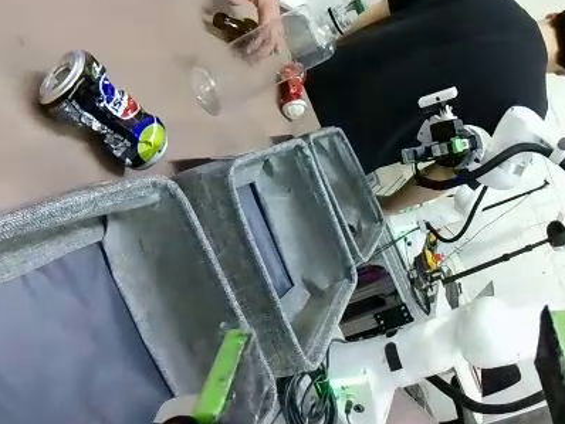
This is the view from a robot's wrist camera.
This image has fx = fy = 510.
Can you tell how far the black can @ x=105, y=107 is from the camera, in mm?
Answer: 438 millimeters
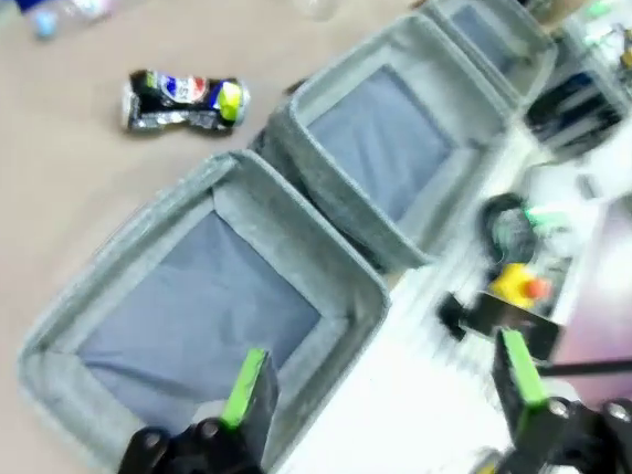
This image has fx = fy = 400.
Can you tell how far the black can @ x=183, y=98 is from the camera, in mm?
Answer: 382 millimeters
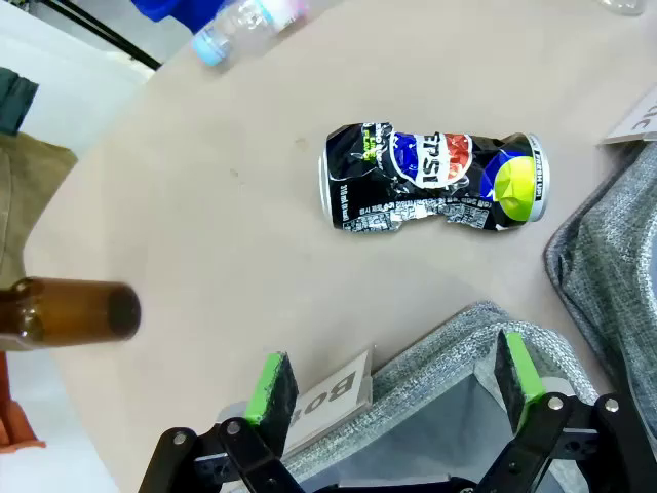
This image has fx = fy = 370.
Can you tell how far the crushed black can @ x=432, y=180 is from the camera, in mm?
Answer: 198 millimeters
